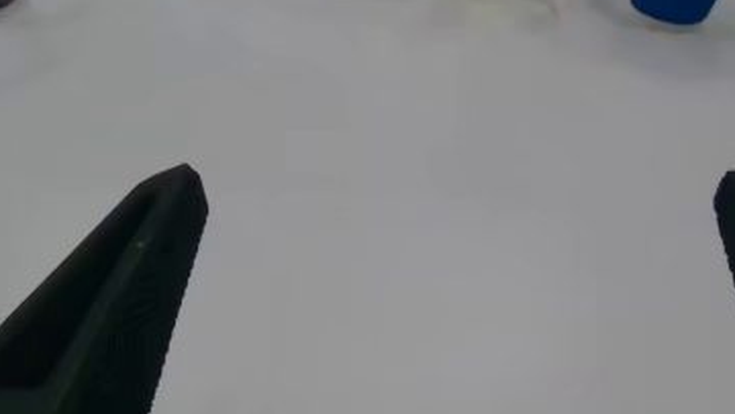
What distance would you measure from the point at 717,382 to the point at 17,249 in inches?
11.84

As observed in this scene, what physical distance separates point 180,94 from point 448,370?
0.746ft

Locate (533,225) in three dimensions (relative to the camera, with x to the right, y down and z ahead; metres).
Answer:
(0.082, 0.009, 0.321)

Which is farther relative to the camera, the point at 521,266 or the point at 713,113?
the point at 713,113

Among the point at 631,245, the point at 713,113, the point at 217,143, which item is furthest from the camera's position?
the point at 713,113

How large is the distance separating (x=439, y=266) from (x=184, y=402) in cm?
12.2

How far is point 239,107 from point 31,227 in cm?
12.7

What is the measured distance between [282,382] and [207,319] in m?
0.044

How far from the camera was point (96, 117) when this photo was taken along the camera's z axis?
368 millimetres

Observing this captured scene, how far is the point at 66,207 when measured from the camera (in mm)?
316

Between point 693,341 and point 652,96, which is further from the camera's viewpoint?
point 652,96

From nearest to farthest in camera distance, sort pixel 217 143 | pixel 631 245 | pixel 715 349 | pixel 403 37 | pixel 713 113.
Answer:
pixel 715 349
pixel 631 245
pixel 217 143
pixel 713 113
pixel 403 37

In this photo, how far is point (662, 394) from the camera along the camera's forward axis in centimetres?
25.4

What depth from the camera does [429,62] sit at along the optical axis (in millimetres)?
427

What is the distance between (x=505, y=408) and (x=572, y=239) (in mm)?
103

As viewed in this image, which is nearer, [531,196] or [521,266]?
[521,266]

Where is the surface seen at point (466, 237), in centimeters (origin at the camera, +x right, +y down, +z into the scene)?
(4.8, 1.5, 31.3)

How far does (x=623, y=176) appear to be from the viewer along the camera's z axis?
353 mm

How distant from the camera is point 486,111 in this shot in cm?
39.0

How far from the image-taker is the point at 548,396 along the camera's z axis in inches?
9.91

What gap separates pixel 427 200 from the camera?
0.330 meters

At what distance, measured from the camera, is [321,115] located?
0.378m

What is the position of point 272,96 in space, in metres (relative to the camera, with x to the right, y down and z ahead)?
(-0.054, -0.064, 0.389)
